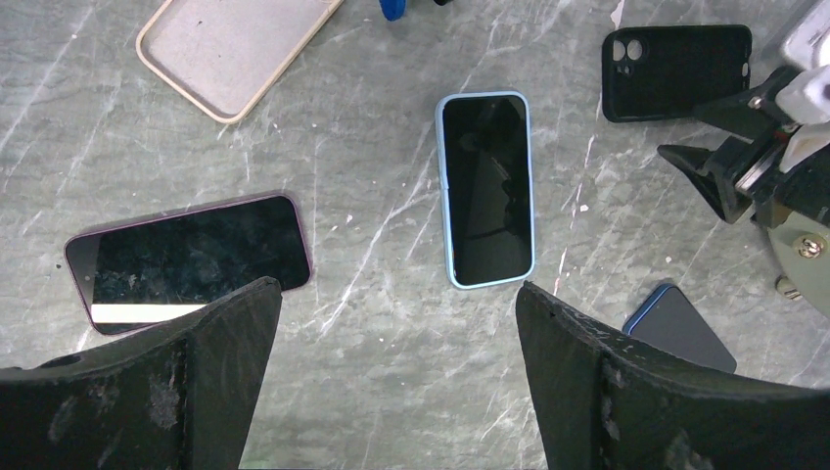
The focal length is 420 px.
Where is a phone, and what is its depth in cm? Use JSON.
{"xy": [483, 119], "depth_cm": 32.3}
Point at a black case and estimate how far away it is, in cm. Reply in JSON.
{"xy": [687, 72], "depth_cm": 37.2}
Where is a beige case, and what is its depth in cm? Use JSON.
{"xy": [220, 46], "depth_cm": 27.8}
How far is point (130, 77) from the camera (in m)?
0.270
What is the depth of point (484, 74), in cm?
32.9
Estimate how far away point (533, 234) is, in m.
0.351
